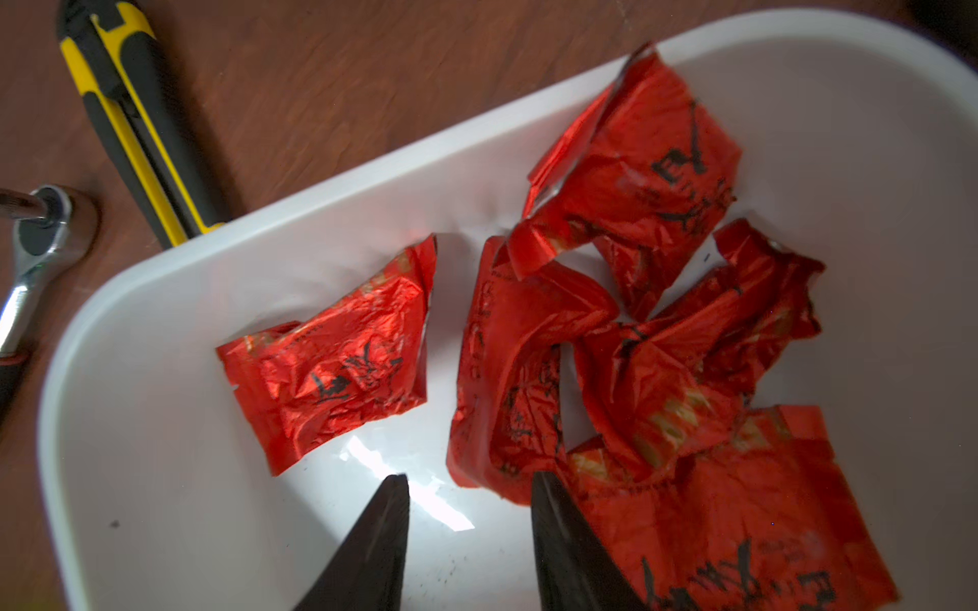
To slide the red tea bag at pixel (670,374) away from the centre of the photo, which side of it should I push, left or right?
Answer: Left
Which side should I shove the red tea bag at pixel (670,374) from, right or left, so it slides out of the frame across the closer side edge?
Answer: Left
